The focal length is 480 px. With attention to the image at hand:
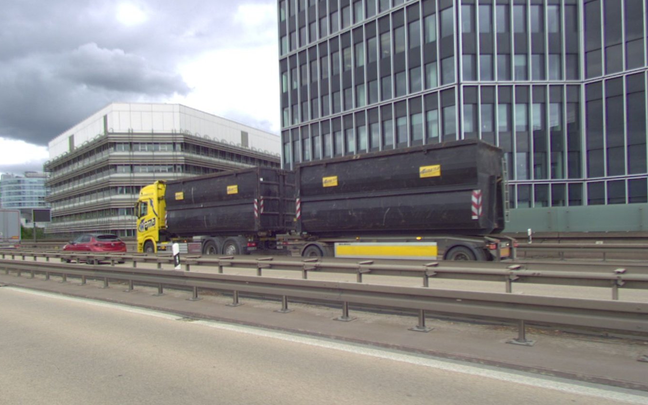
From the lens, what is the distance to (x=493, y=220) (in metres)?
13.5

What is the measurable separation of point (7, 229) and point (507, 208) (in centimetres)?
4177

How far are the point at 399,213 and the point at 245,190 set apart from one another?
679 cm

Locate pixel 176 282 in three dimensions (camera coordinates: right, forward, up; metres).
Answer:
(-3.15, 9.91, -1.66)

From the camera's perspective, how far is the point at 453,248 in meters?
13.9

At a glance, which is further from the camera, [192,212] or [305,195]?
[192,212]

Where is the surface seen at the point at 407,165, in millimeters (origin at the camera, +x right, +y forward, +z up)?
(2497, 14869, 1082)

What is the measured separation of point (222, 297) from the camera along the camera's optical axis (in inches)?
403

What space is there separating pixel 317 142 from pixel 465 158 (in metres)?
41.4

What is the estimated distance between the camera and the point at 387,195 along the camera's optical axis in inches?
596

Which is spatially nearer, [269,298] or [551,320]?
[551,320]

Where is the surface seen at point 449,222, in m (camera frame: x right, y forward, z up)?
(3.60, 14.29, -0.59)

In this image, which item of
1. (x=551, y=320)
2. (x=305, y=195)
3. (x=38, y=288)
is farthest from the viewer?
(x=305, y=195)

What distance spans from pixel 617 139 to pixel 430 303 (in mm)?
44070

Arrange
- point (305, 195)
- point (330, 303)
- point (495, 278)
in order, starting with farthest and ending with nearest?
point (305, 195) → point (330, 303) → point (495, 278)

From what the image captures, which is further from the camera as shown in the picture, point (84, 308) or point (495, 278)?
point (84, 308)

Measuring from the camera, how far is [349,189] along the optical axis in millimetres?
15989

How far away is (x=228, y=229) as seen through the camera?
19686mm

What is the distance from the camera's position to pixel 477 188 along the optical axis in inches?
541

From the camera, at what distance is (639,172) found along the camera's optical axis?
42.2 metres

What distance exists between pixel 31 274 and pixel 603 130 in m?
44.5

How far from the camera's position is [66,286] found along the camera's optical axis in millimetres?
13647

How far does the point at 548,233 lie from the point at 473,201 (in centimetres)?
236
